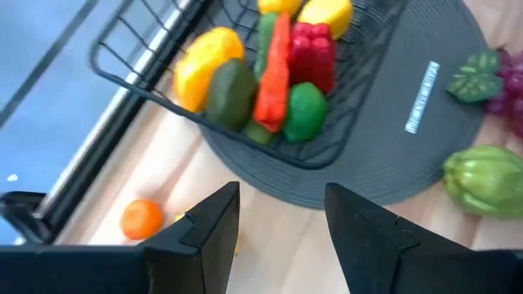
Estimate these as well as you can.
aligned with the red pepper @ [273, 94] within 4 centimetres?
yes
